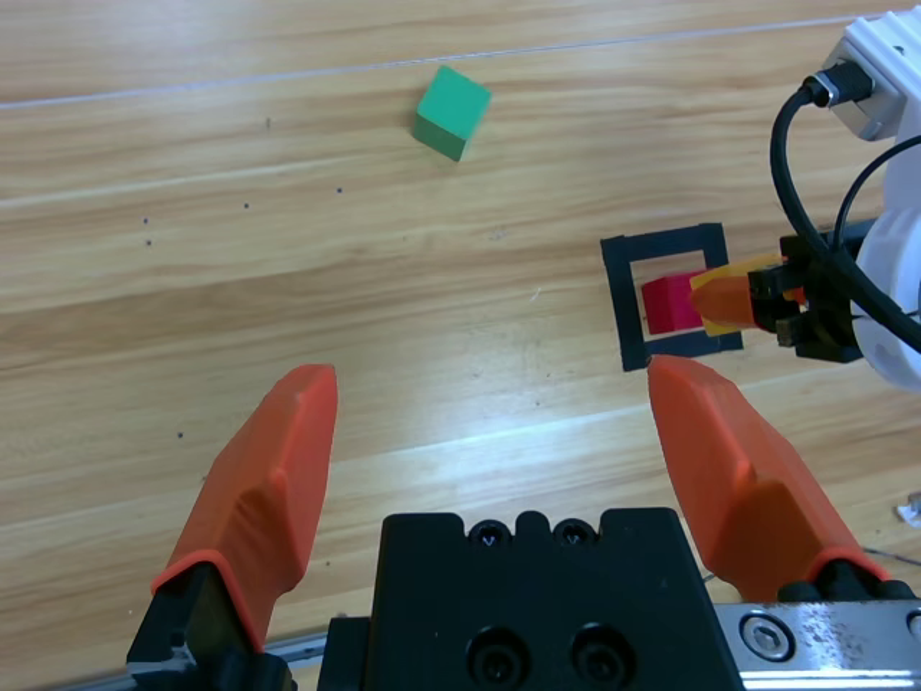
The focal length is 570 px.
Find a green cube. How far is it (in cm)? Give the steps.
Location: (455, 101)
Edge pixels: (430, 147), (468, 79)
Size in the image = sqrt((468 - 430)**2 + (147 - 79)**2) = 78 px
Real size ~ 5.3 cm
Depth = focal length * real size / size in the image = 570 * 5.3 / 78 = 38.7 cm
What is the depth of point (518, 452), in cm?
42.1
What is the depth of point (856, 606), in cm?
7.1
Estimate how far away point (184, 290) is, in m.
0.40
